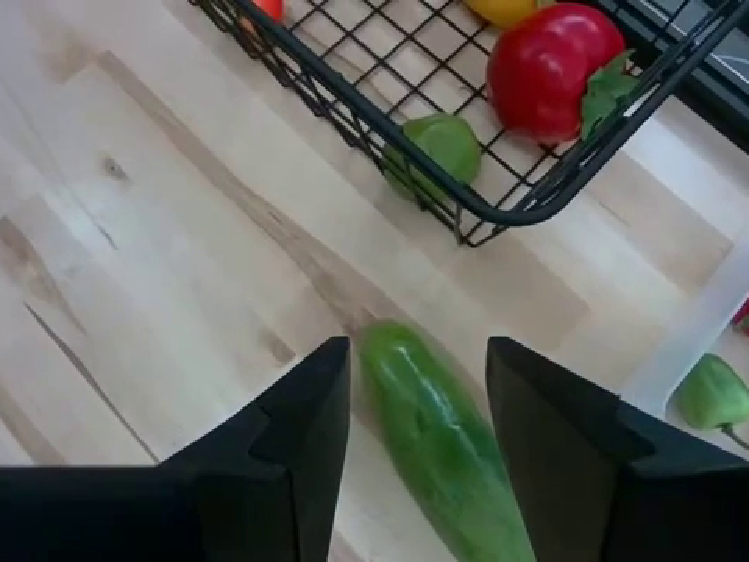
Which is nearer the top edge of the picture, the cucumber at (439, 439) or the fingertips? The fingertips.
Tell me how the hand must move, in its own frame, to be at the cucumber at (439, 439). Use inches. Right: 0.6 in, then down: 3.6 in, then forward: 3.5 in.
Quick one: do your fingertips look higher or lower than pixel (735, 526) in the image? Higher.
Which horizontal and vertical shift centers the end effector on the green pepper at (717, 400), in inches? Right: 5.9 in, then down: 3.3 in.
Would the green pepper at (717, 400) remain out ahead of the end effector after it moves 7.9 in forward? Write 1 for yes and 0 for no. 0
